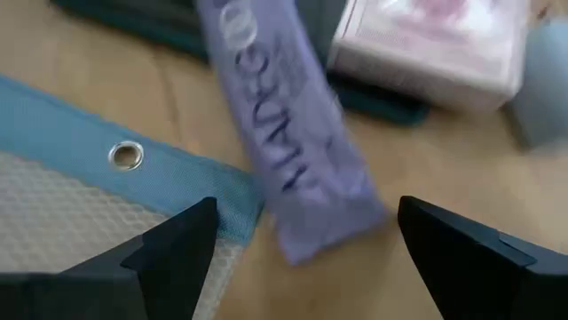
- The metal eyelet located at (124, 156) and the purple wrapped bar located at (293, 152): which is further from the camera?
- The metal eyelet
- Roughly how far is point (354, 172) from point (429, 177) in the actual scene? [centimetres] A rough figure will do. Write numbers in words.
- Four centimetres
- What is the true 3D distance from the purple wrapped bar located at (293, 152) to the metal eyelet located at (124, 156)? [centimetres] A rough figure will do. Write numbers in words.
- Seven centimetres
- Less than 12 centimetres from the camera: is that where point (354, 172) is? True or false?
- True
